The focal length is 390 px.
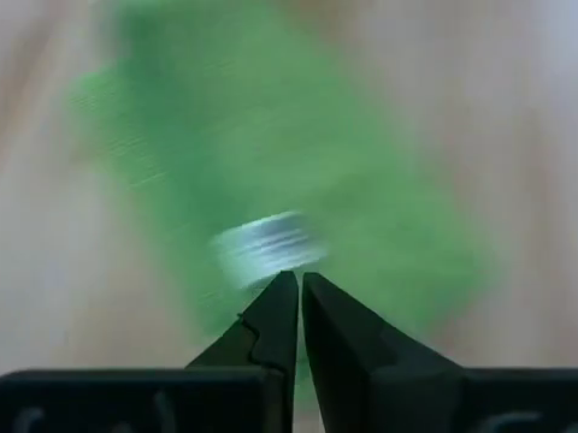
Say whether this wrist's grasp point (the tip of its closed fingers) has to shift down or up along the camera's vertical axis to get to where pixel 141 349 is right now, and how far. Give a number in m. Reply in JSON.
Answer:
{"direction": "down", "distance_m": 0.025}

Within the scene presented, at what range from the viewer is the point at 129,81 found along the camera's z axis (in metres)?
0.163

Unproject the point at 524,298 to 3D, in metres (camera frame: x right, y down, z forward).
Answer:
(0.098, 0.034, 0.167)

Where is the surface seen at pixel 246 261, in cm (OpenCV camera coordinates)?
(-1.6, 1.7, 14.7)

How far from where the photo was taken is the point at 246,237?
15.0 centimetres

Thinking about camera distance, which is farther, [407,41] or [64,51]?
[407,41]

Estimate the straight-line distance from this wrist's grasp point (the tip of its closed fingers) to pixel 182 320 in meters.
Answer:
0.050

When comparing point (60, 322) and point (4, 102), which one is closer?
point (60, 322)

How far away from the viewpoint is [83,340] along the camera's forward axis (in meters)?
0.125

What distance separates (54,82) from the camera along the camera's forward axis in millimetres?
156

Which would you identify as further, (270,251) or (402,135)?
(402,135)

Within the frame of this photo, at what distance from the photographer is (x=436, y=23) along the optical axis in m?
0.217

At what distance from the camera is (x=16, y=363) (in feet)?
0.389

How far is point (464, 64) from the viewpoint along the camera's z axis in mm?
210

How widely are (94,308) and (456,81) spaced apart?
198 mm

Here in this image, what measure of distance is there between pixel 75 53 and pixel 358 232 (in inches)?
5.64

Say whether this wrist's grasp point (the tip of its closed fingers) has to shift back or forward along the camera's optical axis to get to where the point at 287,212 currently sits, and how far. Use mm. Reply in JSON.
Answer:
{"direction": "forward", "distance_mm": 48}

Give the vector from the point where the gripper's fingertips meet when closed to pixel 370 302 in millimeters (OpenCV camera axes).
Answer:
(28, 13, 42)

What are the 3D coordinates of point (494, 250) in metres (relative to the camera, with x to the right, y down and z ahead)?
(0.088, 0.015, 0.173)

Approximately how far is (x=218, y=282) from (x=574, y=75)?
0.742ft

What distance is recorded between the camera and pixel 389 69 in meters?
0.197

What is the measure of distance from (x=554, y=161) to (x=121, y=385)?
0.734ft

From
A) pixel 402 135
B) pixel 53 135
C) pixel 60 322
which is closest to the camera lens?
pixel 60 322

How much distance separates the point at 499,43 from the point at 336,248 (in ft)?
0.520

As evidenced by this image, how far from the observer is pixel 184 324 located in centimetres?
13.4

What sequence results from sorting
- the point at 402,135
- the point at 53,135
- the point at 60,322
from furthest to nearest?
the point at 402,135
the point at 53,135
the point at 60,322
